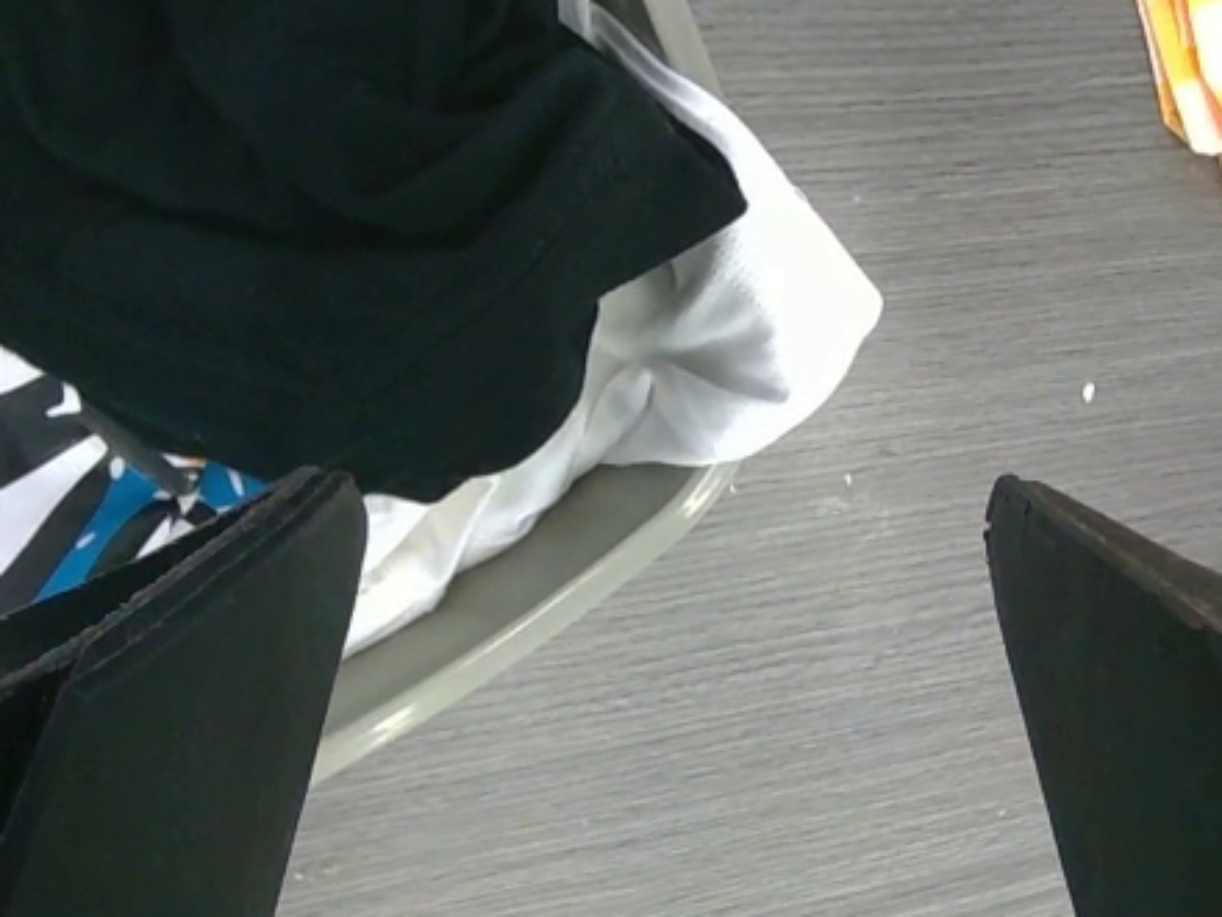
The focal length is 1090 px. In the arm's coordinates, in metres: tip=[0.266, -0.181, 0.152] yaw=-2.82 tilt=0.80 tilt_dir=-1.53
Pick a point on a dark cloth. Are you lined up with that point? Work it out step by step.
Dark cloth: pixel (204, 93)
Spot straight below the gripper: (584, 424)
Offset right in the picture ≈ -0.065 m
Offset up in the picture ≈ 0.059 m
Picture right, in the arm's axes = (cos(yaw), sin(yaw)) = (cos(-2.82), sin(-2.82)) = (-0.949, -0.316)
Picture up, in the arm's axes = (-sin(yaw), cos(yaw)) = (0.316, -0.949)
Move = offset right * picture right + offset up * picture up = -0.065 * (-0.949, -0.316) + 0.059 * (0.316, -0.949) = (0.080, -0.035) m
New position = tip + move = (0.266, -0.181) + (0.080, -0.035) = (0.346, -0.216) m
Length of the move = sqrt(0.080^2 + (-0.035)^2) = 0.087 m
Lined up (within 0.02 m)? 0.087 >= 0.02, so no
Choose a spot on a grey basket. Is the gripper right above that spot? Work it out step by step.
Grey basket: pixel (617, 523)
Spot straight below the gripper: (584, 424)
Offset right in the picture ≈ 0.011 m
Offset up in the picture ≈ -0.025 m
Picture right, in the arm's axes = (cos(yaw), sin(yaw)) = (cos(-2.82), sin(-2.82)) = (-0.949, -0.316)
Picture up, in the arm's axes = (-sin(yaw), cos(yaw)) = (0.316, -0.949)
Move = offset right * picture right + offset up * picture up = 0.011 * (-0.949, -0.316) + (-0.025) * (0.316, -0.949) = (-0.018, 0.020) m
New position = tip + move = (0.266, -0.181) + (-0.018, 0.020) = (0.248, -0.161) m
Length of the move = sqrt((-0.018)^2 + 0.020^2) = 0.027 m
Lined up (within 0.02 m)? 0.027 >= 0.02, so no
